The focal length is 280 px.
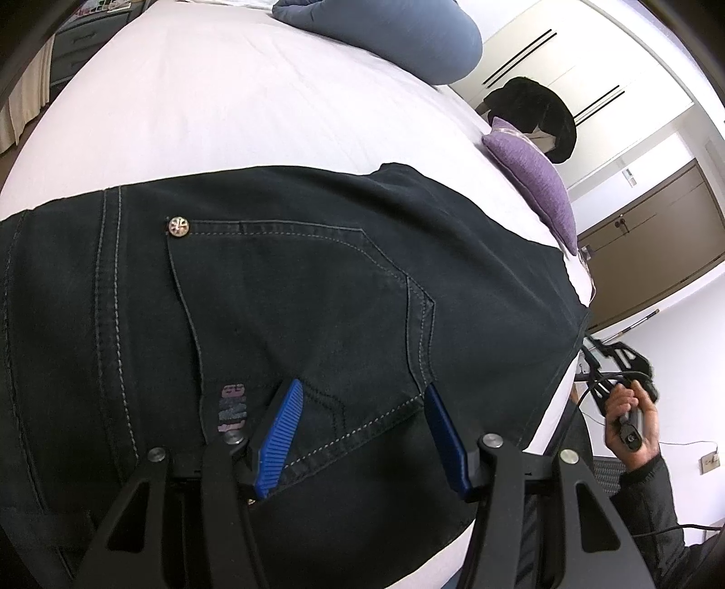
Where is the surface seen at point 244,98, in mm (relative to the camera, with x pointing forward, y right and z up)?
(209, -124, 223)

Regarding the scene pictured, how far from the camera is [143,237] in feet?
0.321

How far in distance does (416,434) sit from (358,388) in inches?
1.70

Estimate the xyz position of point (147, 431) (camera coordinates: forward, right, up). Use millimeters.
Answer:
(79, -86, -48)

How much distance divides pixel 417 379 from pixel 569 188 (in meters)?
2.449

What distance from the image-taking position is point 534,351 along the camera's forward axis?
0.232 metres

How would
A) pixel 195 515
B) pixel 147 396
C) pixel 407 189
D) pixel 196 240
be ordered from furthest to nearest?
pixel 407 189 > pixel 196 240 > pixel 147 396 > pixel 195 515

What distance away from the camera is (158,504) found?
42 mm

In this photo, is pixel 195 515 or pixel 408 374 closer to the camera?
pixel 195 515

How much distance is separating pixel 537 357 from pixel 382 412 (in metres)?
0.186

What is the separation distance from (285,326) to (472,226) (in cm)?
23.6

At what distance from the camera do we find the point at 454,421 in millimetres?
87

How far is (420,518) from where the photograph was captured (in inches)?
4.55

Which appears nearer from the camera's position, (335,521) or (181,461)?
(181,461)

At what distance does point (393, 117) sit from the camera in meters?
0.374

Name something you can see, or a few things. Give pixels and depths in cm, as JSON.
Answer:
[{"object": "purple cushion", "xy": [539, 181], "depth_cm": 60.3}, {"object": "white bed", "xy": [227, 104], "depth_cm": 19.4}, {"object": "back pocket", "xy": [295, 326], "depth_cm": 13.1}]

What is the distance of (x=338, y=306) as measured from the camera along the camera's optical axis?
146 millimetres

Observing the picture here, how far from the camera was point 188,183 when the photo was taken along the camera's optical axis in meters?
0.123
